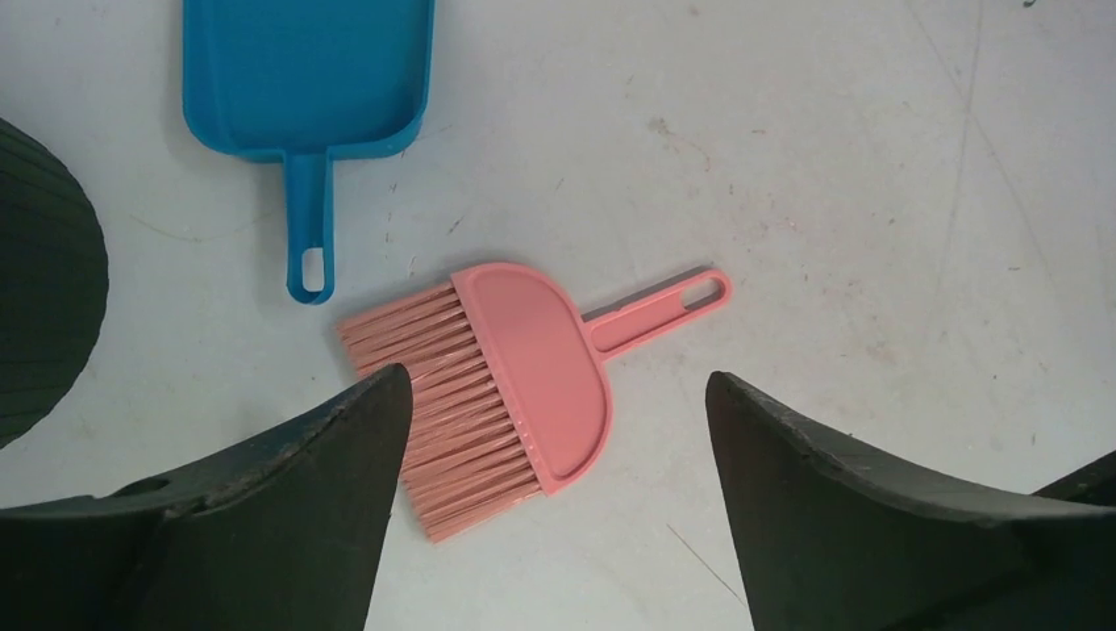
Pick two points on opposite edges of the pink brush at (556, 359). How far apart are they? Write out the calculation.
Real size ~ 10.5 cm
Edges: (517, 266), (598, 457)
Apparent size = sqrt((598 - 517)**2 + (457 - 266)**2) = 207 px
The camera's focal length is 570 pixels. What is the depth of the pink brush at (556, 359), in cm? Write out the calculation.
Depth = focal length * real size / apparent size = 570 * 10.5 / 207 = 28.9 cm
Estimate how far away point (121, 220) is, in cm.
28.2
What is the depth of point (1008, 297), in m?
0.315
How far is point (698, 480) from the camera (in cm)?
29.3
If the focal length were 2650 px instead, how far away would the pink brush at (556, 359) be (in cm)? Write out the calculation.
Depth = focal length * real size / apparent size = 2650 * 10.5 / 207 = 134.4 cm
